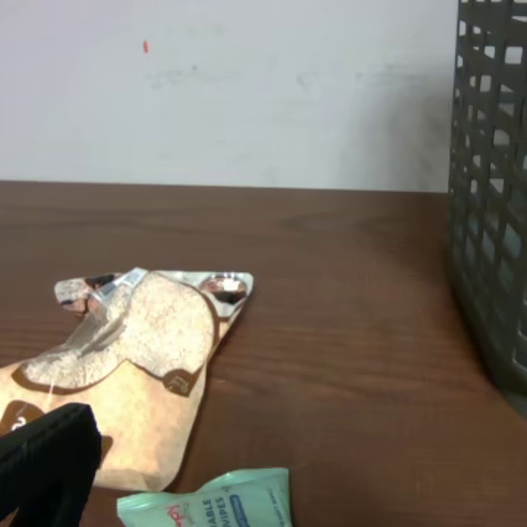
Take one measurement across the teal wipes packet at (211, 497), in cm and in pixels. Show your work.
True size ≈ 8.2 cm
Edge pixels: (122, 497), (287, 497)
Size in the image = 287 - 122 = 165 px
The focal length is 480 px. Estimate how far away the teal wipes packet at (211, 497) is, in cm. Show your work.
Depth = focal length × true size / size in the image = 480 × 8.2 / 165 = 23.9 cm
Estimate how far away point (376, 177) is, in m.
0.605
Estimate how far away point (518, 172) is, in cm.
24.8
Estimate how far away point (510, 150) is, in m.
0.260
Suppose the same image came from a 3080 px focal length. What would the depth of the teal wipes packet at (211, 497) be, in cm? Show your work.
Depth = focal length × true size / size in the image = 3080 × 8.2 / 165 = 153.1 cm
